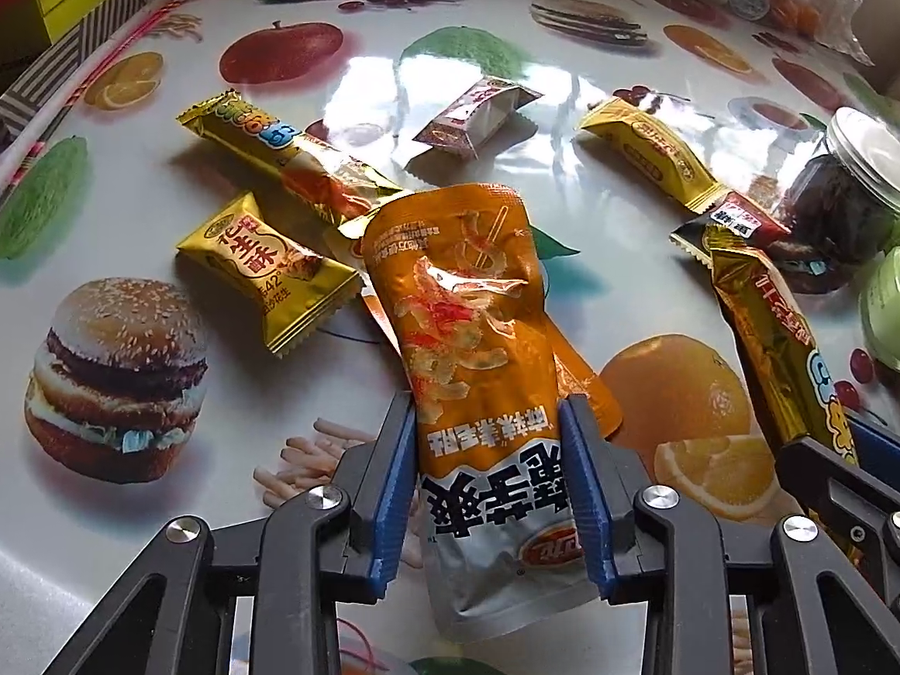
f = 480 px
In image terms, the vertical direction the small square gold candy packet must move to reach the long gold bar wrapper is up.
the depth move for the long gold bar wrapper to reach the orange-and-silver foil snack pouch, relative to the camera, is closer
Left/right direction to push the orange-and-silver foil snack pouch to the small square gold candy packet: left.
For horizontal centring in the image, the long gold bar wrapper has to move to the right.
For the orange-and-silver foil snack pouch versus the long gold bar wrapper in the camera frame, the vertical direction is down.
